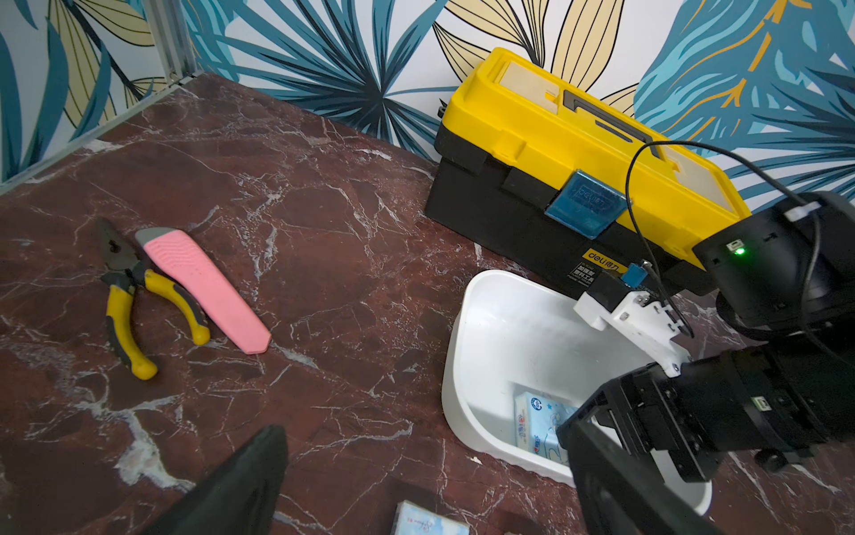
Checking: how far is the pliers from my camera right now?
258 mm
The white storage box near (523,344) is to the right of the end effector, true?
yes
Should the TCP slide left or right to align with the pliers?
left
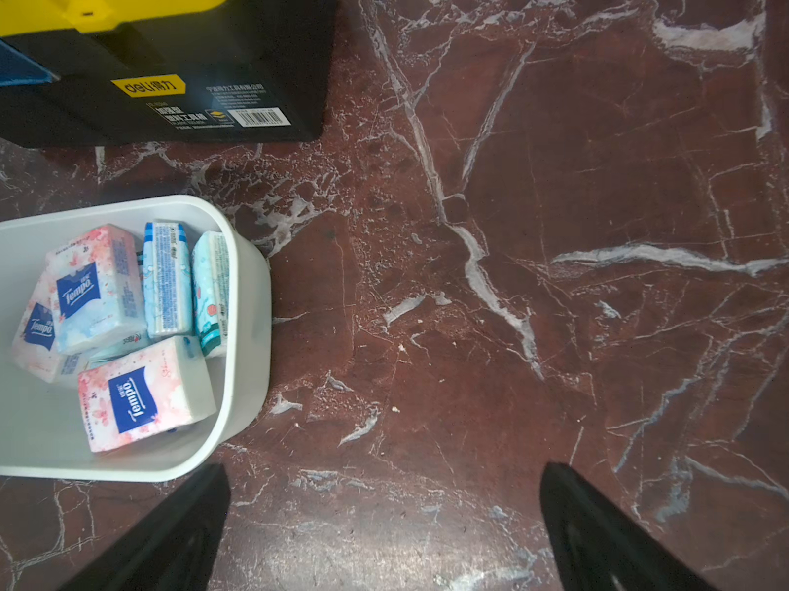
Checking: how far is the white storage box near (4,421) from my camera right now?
260 mm
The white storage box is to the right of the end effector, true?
no
